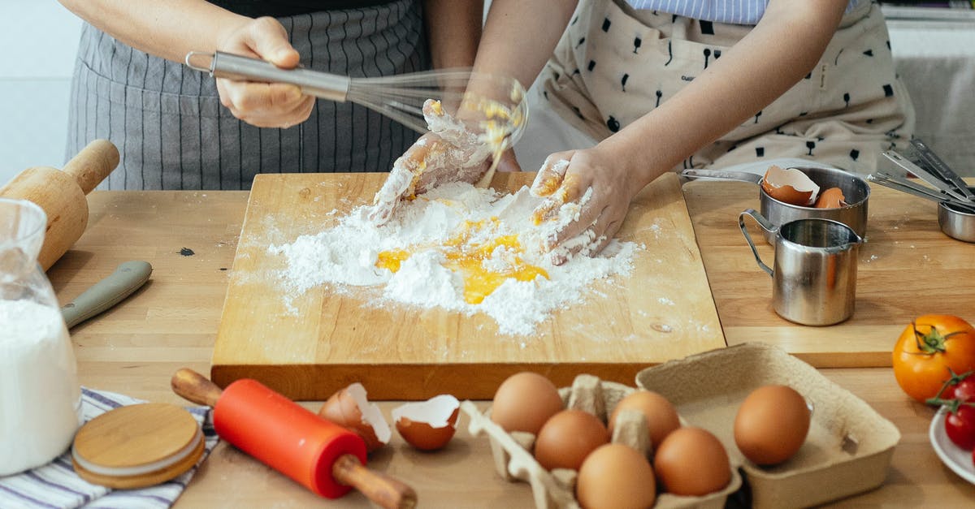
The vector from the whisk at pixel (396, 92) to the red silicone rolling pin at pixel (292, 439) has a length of 16.7 in.
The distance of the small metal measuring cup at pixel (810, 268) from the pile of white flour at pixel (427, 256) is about 11.7 in.
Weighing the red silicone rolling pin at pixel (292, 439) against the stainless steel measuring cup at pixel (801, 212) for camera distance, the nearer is the red silicone rolling pin.
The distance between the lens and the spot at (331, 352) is 42.7 in.
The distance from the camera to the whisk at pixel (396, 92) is 51.1 in.
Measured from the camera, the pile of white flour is 46.3 in away.
